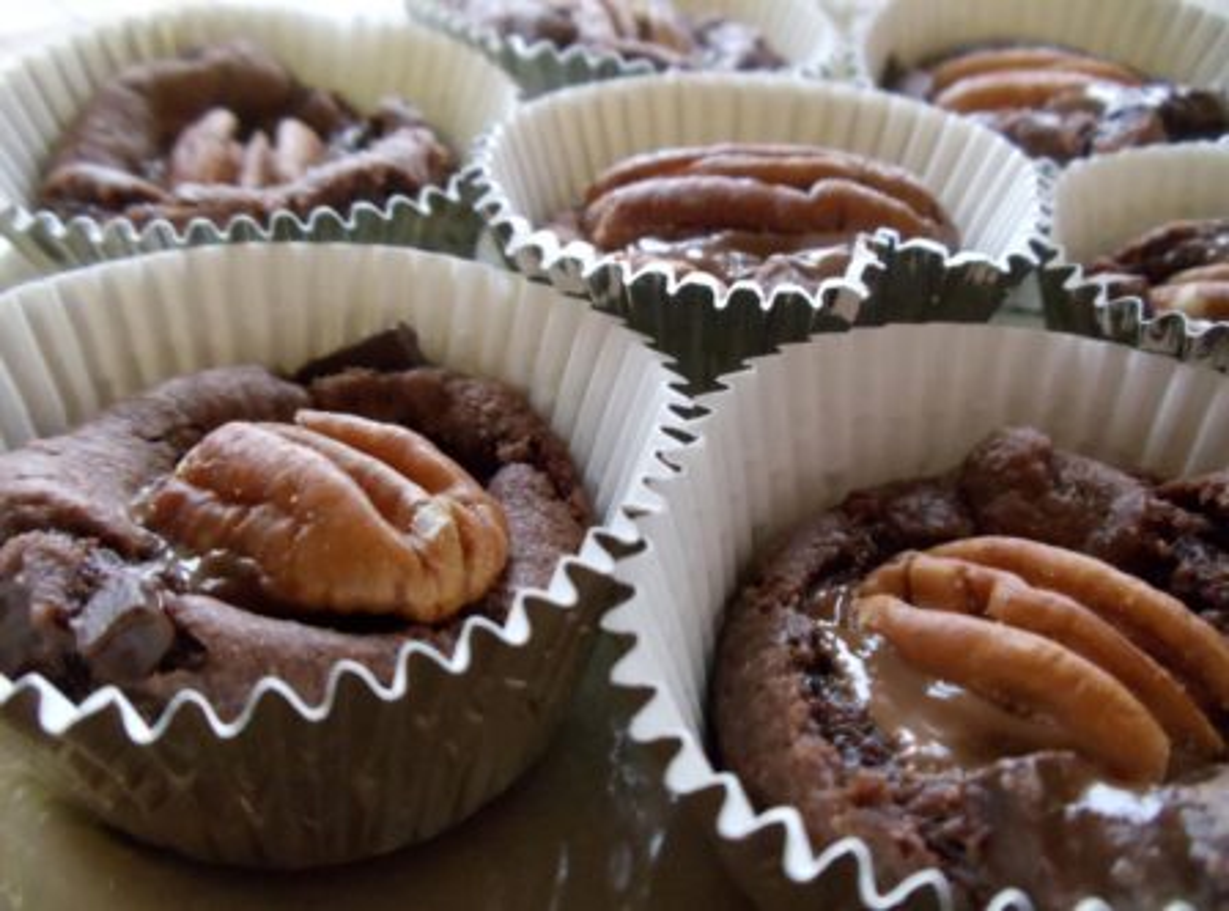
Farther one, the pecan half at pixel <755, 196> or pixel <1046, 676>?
pecan half at pixel <755, 196>

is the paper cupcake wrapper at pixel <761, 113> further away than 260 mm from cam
No.

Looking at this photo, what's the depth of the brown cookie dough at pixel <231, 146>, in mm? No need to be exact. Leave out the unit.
187

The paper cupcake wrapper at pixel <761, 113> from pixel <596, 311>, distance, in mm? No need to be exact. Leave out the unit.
44

